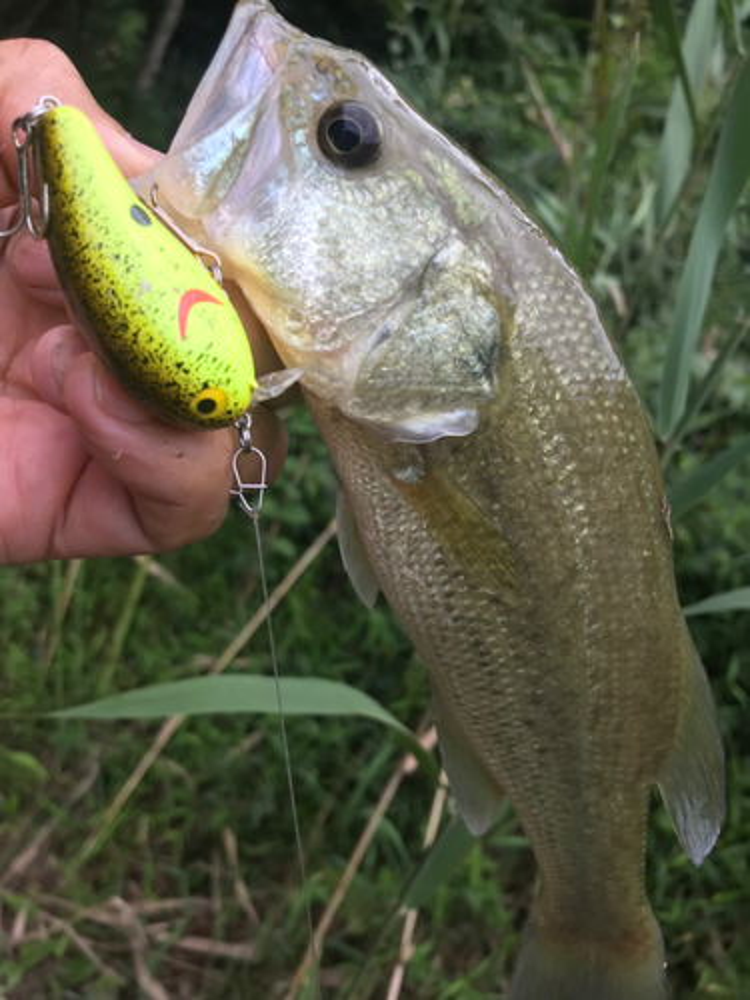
1. How wide does the hand have to open to take the fishing lure? Measure in mm. Digits only.
22
2. I need the length of the fishing lure. Measure in mm. Digits only.
60
